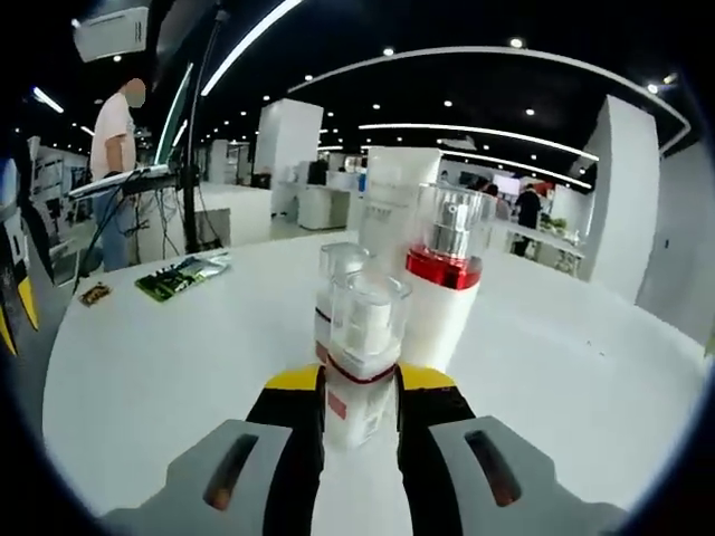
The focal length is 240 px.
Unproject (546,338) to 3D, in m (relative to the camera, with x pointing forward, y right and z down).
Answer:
(0.257, 0.279, 0.113)

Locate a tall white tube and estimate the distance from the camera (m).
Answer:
(393,208), 0.141 m

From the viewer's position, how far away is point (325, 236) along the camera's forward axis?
0.648m

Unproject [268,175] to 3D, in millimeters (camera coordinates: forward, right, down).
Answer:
(4195, -1783, -1727)

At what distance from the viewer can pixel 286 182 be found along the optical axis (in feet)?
13.692

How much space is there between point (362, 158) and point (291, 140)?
1.893m

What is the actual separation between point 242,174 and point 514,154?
22.035 feet

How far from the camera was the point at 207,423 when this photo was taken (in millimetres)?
115

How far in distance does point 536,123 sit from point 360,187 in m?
3.489

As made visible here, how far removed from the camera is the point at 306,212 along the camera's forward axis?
3.771m

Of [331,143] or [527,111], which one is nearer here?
[527,111]

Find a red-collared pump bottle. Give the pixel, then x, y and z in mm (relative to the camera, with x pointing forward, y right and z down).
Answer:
[441, 285], at (109, 40, 11)

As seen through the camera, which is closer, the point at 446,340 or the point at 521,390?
the point at 446,340

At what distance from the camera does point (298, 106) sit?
3.923m

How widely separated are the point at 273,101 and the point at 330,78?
1.591 metres

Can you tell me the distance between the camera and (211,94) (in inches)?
126.39

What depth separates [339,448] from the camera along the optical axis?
12.4 cm

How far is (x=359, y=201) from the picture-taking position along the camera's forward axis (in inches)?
116.05

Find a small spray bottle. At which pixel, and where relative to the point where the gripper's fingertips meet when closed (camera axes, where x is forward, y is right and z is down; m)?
[360, 363], offset (-0.036, -0.011, -0.014)

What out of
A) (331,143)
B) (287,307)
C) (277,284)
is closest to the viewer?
(287,307)
